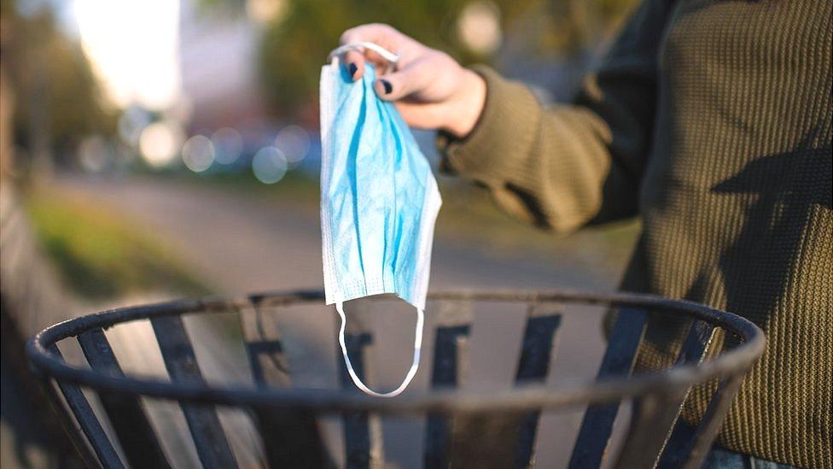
Question: Tell me how long the blue surgical mask at column 372, row 203 is, end to end. No need to be exact.
Answer: 0.26 meters

